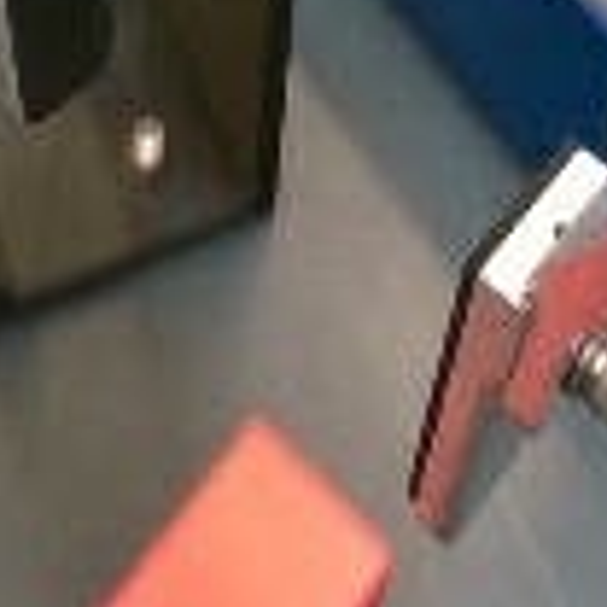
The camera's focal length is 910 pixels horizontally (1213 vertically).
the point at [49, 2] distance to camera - 0.165 meters.
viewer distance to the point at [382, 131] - 0.293 meters.
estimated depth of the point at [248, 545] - 0.192 meters.
